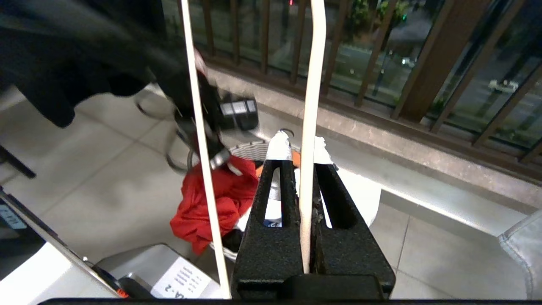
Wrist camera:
Of pixel <174, 238> and the laundry basket @ <248, 149>, which is a longer way from the camera?
Pixel <174, 238>.
Pick the farther one: pixel <66, 195> or pixel <380, 97>.
Pixel <66, 195>.
So how far away from us is pixel <504, 173> in this picture?
Roughly 818 mm.
